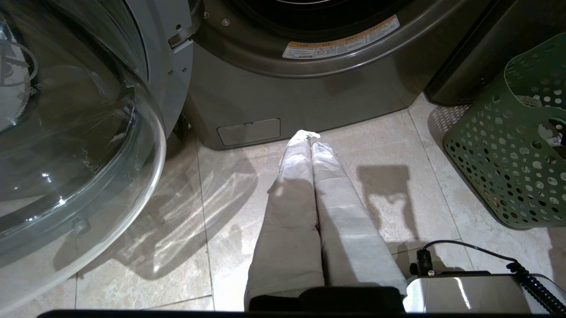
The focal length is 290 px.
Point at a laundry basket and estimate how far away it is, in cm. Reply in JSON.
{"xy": [504, 141], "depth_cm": 62.2}
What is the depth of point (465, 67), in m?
0.742
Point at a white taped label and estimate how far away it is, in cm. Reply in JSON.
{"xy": [299, 51], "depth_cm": 55.7}
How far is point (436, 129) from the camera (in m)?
0.868
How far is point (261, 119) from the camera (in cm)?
70.8
